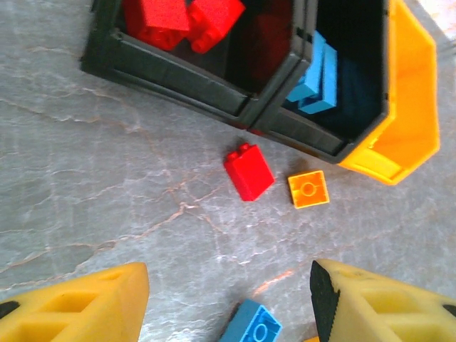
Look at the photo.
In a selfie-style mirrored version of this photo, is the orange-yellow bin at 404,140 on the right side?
No.

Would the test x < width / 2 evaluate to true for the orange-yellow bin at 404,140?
No.

